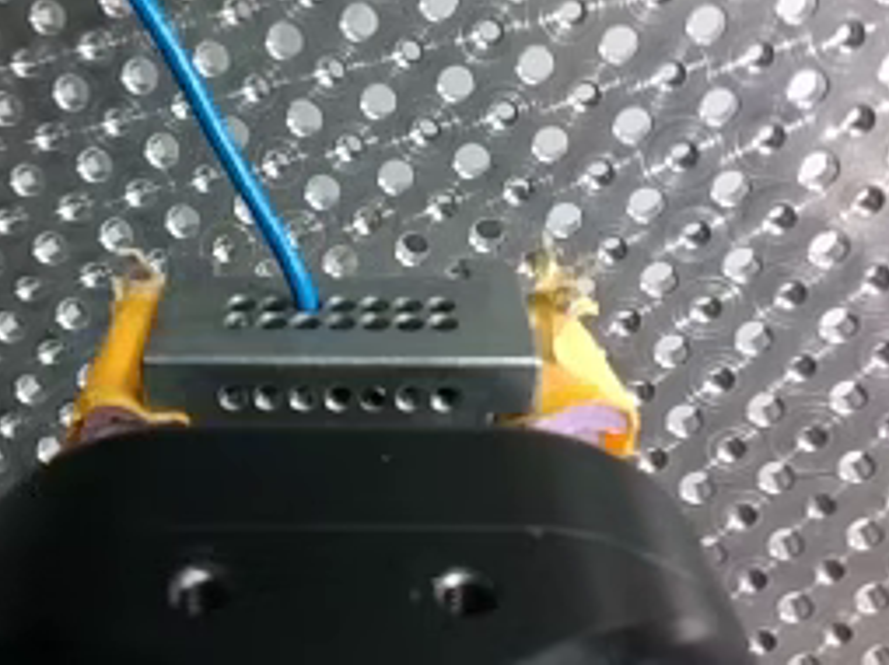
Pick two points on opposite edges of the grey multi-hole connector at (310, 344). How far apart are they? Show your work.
True span ≈ 4.2 cm
Opposite edges: (148, 344), (530, 344)
Apparent span = 530 − 148 = 382 px
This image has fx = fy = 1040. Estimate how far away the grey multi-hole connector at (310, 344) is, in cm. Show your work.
Depth = focal length × true span ÷ apparent span = 1040 × 4.2 ÷ 382 = 11.4 cm
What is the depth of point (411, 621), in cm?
7.0
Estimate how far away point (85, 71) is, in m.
0.28
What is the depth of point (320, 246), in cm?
27.9
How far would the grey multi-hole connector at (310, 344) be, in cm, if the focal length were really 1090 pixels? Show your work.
Depth = focal length × true span ÷ apparent span = 1090 × 4.2 ÷ 382 = 12.0 cm
